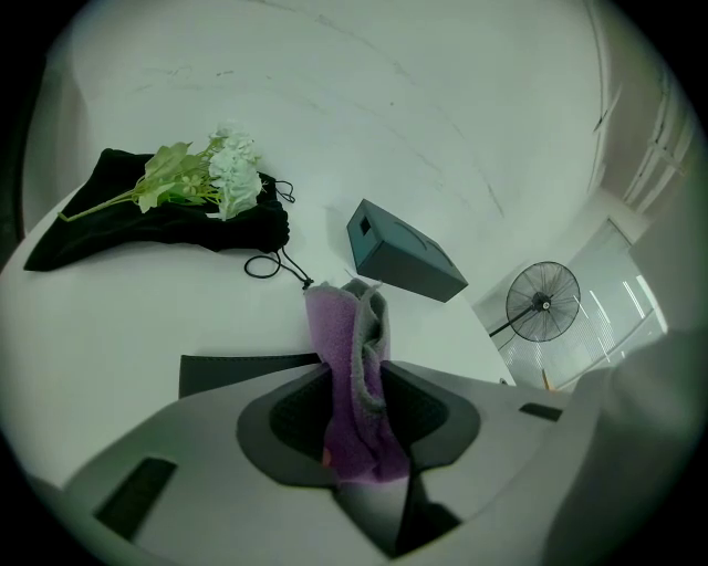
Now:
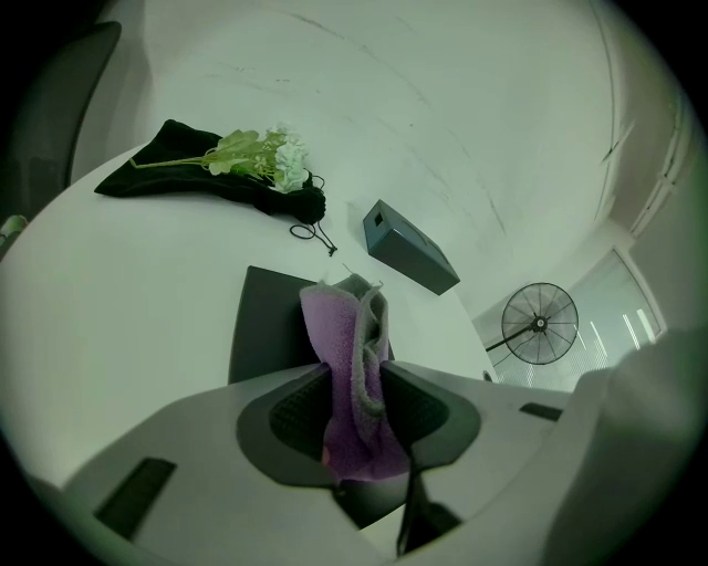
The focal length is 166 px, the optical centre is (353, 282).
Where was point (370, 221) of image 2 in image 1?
[355, 228]
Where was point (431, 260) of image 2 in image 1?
[435, 267]
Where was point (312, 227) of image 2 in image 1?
[276, 255]
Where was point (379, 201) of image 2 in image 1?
[364, 201]
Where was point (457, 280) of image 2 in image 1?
[464, 284]
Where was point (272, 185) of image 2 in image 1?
[215, 209]
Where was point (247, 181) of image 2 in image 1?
[180, 213]
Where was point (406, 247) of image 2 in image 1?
[403, 258]
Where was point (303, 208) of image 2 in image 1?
[260, 233]
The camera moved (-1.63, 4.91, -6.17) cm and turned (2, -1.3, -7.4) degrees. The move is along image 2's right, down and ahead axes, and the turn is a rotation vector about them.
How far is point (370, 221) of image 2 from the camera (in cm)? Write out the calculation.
Match in image 1: (355, 228)
Lens distortion: small
Corrected for the turn = (355, 228) rotated by (-2, 1.3, 7.4) degrees = (365, 235)
Parallax in y = 235 - 221 = 14 px
Pixels from centre = 235 - 282 = -47 px
Depth = (focal length · move down - pixels from centre · move ahead) / parallax = (166 · 4.91 - (-47) · (-6.17)) / 14 = (815.06 - 289.99) / 14 = 525.07 / 14 = 37.5 cm
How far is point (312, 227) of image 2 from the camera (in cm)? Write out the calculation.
Match in image 1: (276, 255)
Lens distortion: small
Corrected for the turn = (276, 255) rotated by (-2, 1.3, 7.4) degrees = (285, 252)
Parallax in x = 285 - 312 = -27 px
Pixels from centre = 285 - 353 = -68 px
Depth = (focal length · move right - pixels from centre · move ahead) / parallax = (166 · (-1.63) - (-68) · (-6.17)) / (-27) = (-270.58 - 419.56) / (-27) = -690.14 / (-27) = 25.6 cm
